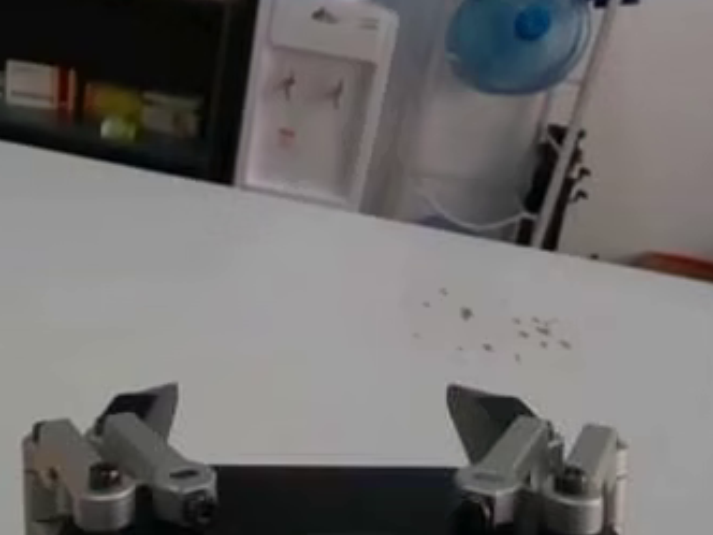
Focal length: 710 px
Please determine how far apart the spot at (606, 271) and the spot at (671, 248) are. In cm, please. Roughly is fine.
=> 161 cm
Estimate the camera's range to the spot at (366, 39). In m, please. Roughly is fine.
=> 1.47 m
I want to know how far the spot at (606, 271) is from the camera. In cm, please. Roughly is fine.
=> 65 cm
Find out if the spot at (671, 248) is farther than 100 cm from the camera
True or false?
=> True
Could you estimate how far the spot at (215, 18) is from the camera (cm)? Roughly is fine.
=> 178 cm
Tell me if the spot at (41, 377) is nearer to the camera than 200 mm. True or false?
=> False
